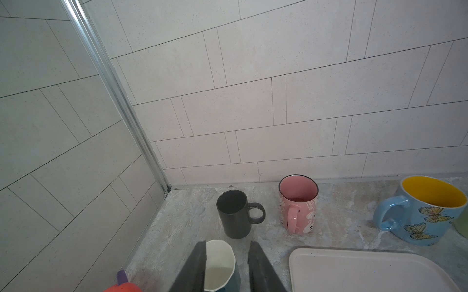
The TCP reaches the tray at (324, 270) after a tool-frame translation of 201 mm right, 267 mm down and 137 mm forward.
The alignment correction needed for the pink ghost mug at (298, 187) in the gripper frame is 184 mm right and 179 mm down.
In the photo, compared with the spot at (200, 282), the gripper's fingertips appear higher.
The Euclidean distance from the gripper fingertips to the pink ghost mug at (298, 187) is 378 mm.
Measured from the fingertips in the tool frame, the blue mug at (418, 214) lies 368 mm right, 151 mm down and 168 mm forward.
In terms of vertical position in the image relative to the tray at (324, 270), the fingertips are further up.
